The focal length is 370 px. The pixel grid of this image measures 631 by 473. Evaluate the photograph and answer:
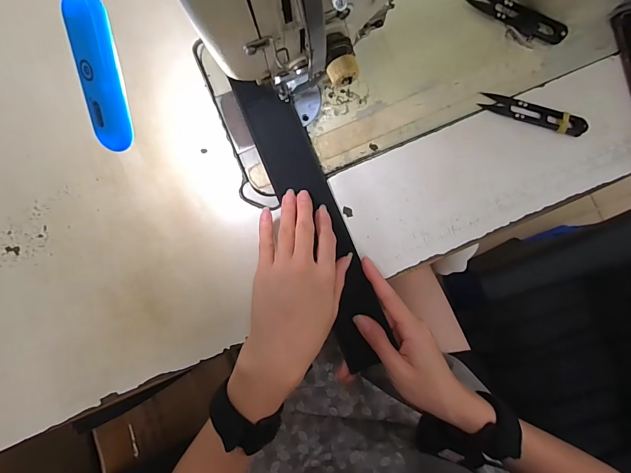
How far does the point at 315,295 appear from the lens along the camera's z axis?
29.0cm

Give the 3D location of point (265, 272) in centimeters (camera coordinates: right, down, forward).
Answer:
(-4.0, 3.0, 30.2)

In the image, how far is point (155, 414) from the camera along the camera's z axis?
2.159ft

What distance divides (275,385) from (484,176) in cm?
27.4

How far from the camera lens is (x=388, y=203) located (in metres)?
0.357

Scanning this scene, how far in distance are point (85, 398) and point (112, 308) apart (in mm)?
85

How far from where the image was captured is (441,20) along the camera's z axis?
1.185 feet

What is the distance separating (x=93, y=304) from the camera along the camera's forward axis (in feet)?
1.188

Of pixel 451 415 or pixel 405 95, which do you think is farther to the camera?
pixel 405 95

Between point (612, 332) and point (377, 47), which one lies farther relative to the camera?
point (612, 332)

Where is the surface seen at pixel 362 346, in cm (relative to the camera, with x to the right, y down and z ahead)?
(4.5, 10.3, 34.2)

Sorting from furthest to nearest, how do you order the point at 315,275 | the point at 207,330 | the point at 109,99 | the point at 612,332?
the point at 612,332 > the point at 207,330 > the point at 315,275 > the point at 109,99

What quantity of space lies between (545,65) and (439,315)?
32.4 centimetres

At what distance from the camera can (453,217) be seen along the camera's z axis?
355mm

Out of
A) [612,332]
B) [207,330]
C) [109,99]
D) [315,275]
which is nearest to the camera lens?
[109,99]

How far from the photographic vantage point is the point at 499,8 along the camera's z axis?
35.9 centimetres

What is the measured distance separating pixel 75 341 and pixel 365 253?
0.291m

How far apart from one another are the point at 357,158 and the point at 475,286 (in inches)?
21.75

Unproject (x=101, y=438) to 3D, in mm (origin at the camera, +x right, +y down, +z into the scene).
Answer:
(-328, 309, 571)

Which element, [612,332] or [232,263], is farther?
[612,332]

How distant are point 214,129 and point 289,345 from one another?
0.227 meters

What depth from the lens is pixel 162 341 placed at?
0.350 m

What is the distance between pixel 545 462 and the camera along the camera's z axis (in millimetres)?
325
